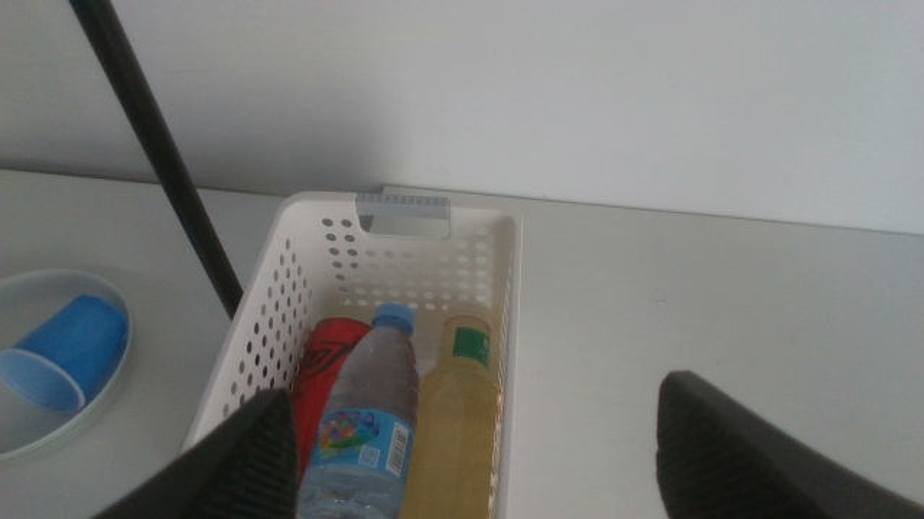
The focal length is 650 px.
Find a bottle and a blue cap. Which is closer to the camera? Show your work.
Bottle: pixel (354, 477), depth ≈ 35.7 cm
Blue cap: pixel (393, 315), depth ≈ 47.1 cm
Comparison: 35.7 < 47.1
Closer to the camera: bottle
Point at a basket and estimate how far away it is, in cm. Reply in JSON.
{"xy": [364, 251], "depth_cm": 51.3}
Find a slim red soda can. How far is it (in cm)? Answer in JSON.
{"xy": [338, 332], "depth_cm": 49.7}
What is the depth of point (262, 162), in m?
0.700
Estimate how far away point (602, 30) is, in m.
0.517
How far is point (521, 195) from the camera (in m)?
0.676
